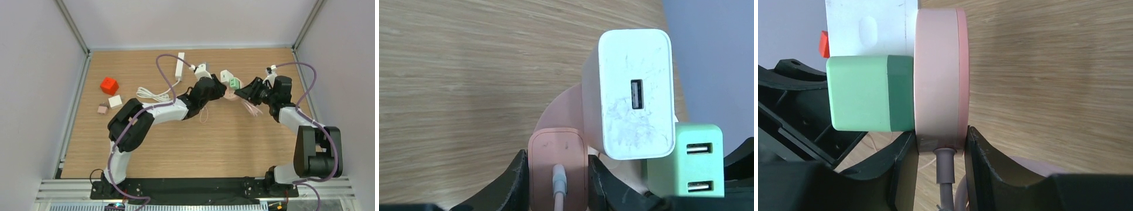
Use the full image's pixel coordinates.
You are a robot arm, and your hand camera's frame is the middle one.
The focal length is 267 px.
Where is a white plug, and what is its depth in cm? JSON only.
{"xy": [635, 94], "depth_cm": 10.9}
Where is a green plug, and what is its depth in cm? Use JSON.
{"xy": [685, 161], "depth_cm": 12.0}
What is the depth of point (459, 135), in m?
0.229
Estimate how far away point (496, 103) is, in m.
0.257
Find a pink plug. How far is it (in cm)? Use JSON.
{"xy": [553, 151], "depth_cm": 12.8}
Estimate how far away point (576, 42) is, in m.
0.345
